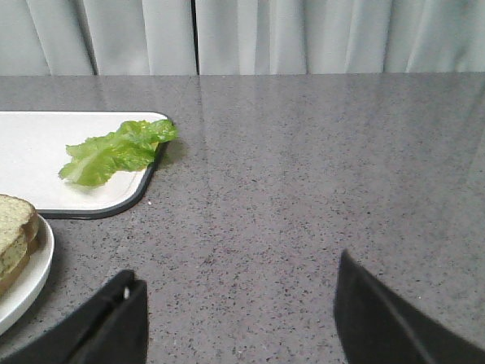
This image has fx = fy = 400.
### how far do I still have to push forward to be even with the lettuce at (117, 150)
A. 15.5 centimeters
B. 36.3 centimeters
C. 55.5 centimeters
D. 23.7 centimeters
B

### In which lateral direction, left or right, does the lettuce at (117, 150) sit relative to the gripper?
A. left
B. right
A

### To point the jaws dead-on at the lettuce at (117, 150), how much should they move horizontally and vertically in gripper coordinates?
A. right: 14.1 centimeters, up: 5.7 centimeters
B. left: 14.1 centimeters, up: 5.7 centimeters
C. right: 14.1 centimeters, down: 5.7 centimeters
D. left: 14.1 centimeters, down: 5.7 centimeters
D

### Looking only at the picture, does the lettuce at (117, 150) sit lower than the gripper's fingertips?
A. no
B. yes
A

